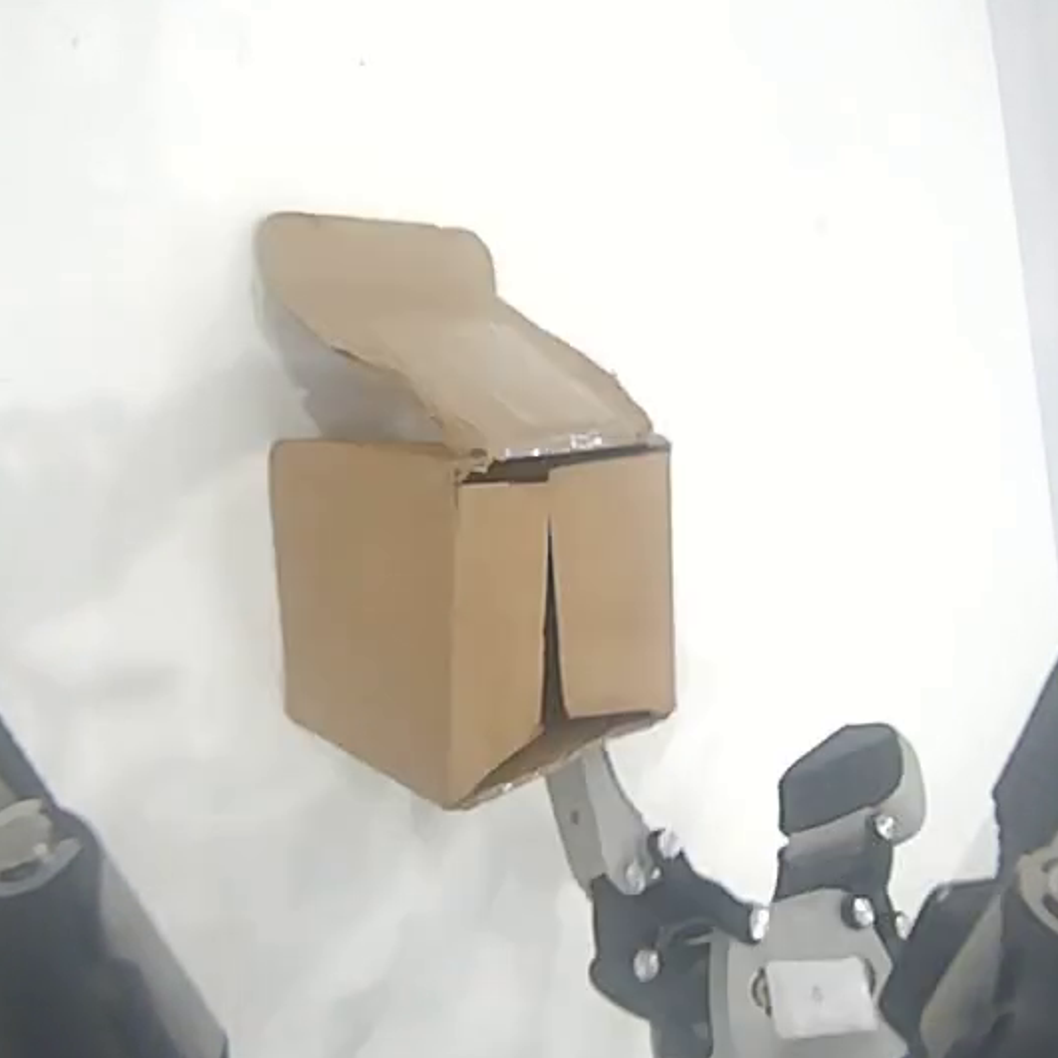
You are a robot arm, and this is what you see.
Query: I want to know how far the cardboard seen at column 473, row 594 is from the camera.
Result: Approx. 222 mm
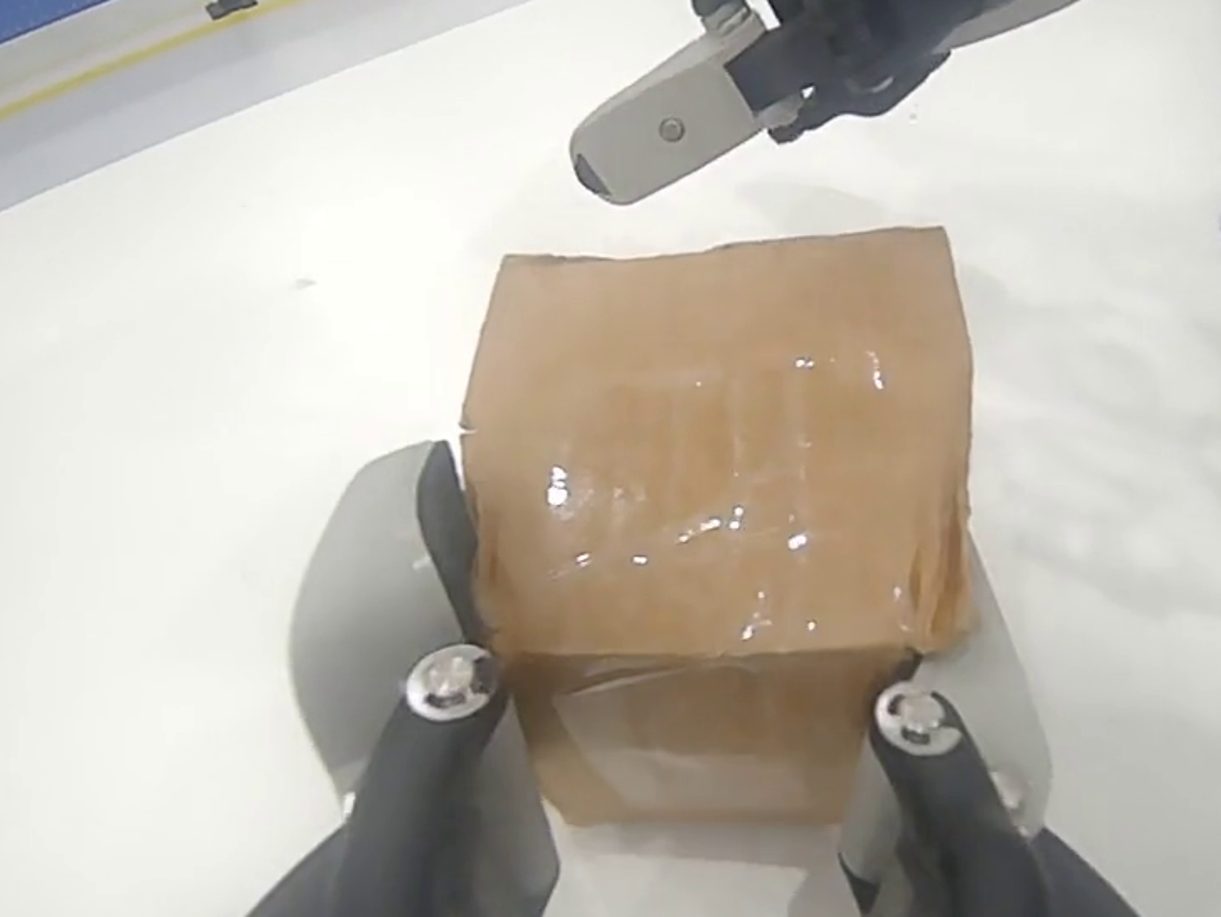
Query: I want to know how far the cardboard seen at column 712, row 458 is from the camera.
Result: Approx. 118 mm
